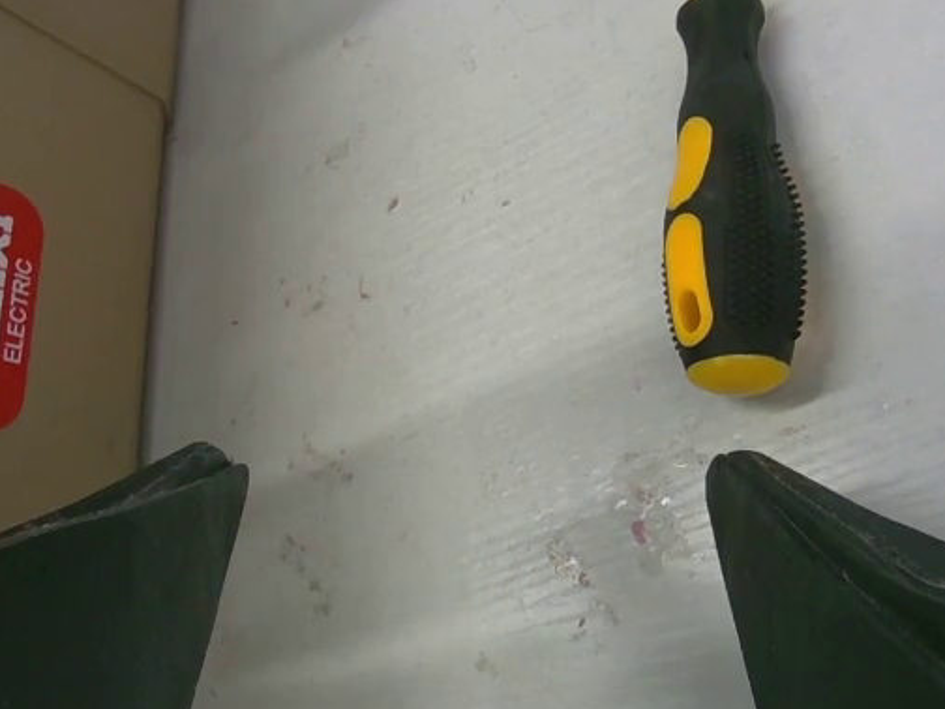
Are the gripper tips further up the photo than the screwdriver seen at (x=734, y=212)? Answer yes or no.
No.
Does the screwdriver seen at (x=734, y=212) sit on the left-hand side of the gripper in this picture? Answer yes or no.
no
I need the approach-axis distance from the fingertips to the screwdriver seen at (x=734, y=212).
Roughly 4.9 centimeters ahead of the tips.
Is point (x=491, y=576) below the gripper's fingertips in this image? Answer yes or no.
Yes.
